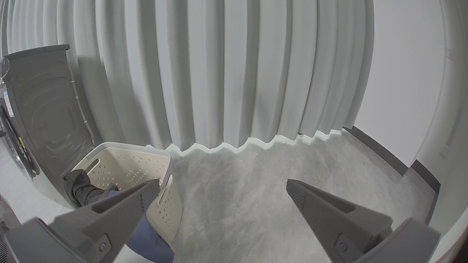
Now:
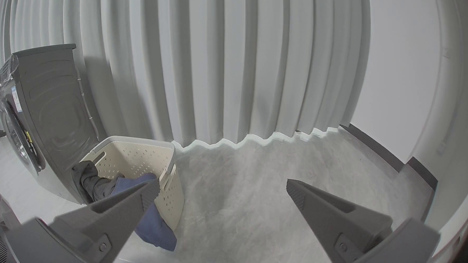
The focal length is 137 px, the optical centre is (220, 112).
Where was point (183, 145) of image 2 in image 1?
[181, 149]
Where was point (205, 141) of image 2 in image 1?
[204, 145]
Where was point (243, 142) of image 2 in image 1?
[244, 146]
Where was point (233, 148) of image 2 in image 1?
[234, 152]
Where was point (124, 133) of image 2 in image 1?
[119, 137]
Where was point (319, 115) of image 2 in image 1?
[323, 117]
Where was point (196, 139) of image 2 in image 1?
[195, 143]
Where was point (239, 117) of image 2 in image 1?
[240, 120]
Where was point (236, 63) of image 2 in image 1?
[237, 63]
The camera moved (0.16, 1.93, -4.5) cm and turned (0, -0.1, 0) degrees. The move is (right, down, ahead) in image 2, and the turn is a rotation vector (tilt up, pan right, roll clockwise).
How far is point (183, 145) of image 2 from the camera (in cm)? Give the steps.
Same point in image 1: (181, 149)
Lens distortion: small
With the camera's turn undone = (181, 149) rotated by (0, 0.1, 0) degrees = (181, 149)
Disparity in y = 149 - 145 = 4 px, too small to triangulate
Depth by eye ≈ 97.7 cm
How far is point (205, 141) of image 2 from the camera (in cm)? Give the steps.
Same point in image 1: (204, 145)
Lens distortion: small
With the camera's turn undone = (204, 145) rotated by (0, 0.1, 0) degrees = (204, 145)
Disparity in y = 145 - 141 = 4 px, too small to triangulate
Depth by eye ≈ 102.0 cm
